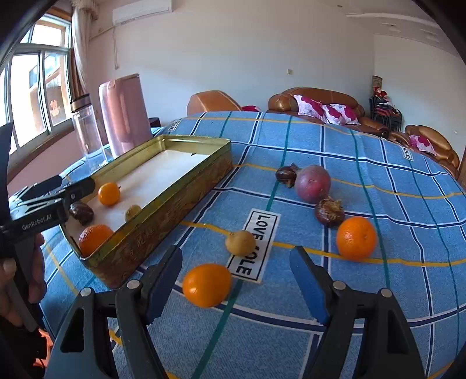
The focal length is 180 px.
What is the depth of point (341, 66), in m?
2.204
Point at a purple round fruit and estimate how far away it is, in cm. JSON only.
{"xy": [312, 184], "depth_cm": 20.6}
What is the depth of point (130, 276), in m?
0.156
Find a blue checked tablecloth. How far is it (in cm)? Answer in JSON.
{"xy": [366, 274], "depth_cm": 13.5}
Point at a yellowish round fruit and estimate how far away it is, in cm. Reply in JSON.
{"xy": [240, 242], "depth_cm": 16.4}
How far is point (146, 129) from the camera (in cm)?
43.0
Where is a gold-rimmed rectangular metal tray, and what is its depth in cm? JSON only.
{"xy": [163, 222], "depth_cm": 19.0}
